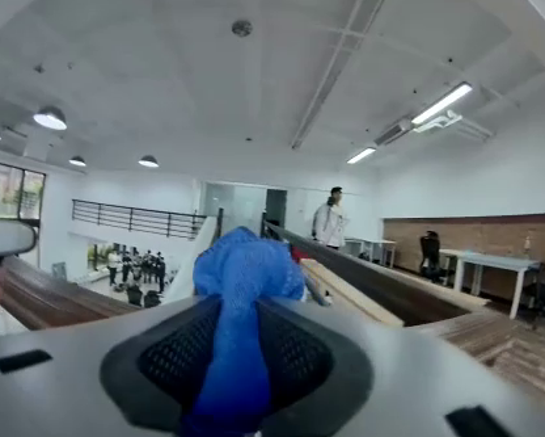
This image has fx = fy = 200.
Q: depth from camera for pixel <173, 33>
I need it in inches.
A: 77
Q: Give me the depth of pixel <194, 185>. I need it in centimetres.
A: 634
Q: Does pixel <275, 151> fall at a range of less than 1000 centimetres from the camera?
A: yes
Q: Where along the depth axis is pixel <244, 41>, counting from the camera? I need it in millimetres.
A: 2268
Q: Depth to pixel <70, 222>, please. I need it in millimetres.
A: 5668
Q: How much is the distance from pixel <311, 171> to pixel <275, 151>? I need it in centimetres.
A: 132
